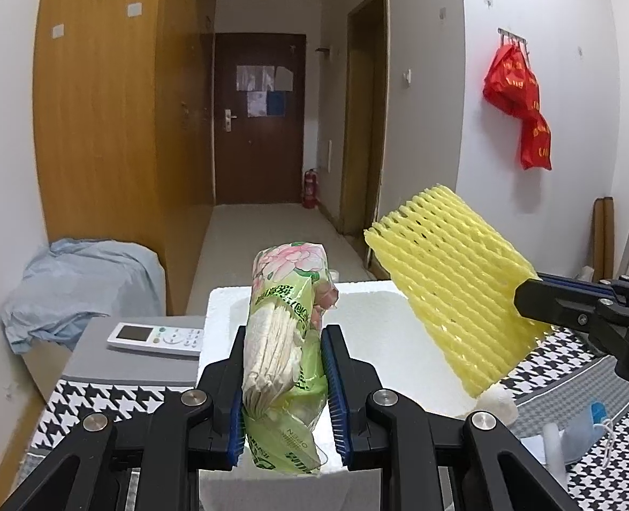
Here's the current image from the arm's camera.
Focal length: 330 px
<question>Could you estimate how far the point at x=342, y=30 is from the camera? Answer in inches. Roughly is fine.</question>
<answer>100 inches</answer>
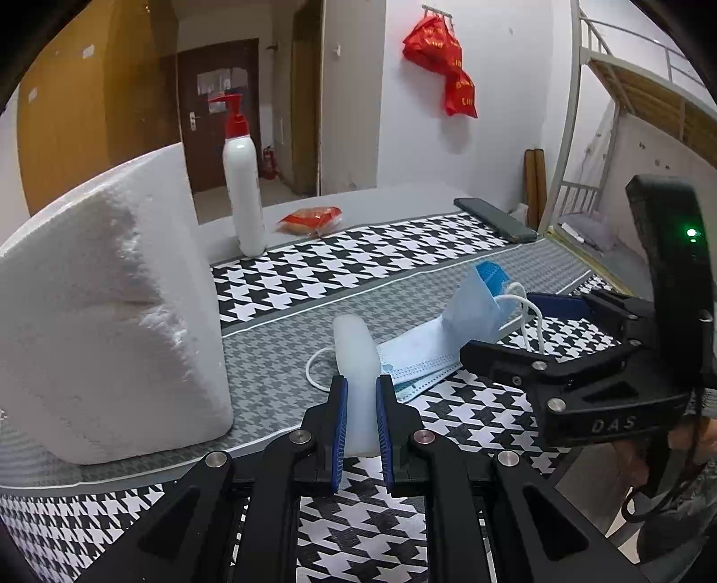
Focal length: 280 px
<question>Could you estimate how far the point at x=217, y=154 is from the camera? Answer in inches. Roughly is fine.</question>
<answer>109 inches</answer>
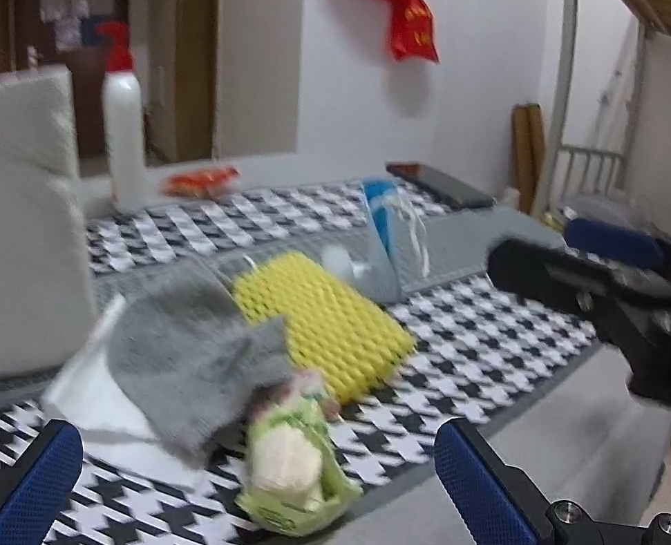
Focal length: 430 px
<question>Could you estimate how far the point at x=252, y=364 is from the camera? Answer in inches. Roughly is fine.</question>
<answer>7 inches</answer>
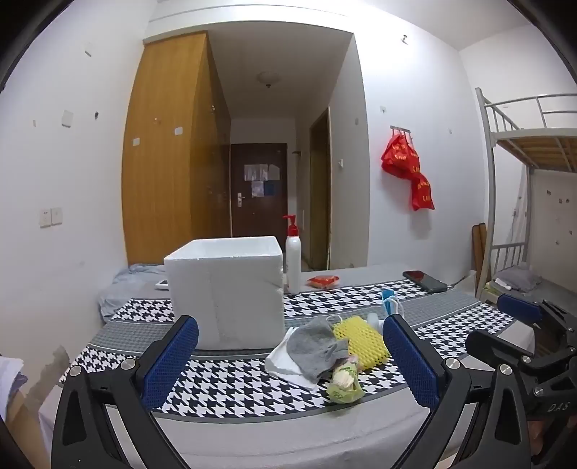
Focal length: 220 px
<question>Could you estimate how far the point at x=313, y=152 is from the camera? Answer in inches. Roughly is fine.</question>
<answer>111 inches</answer>
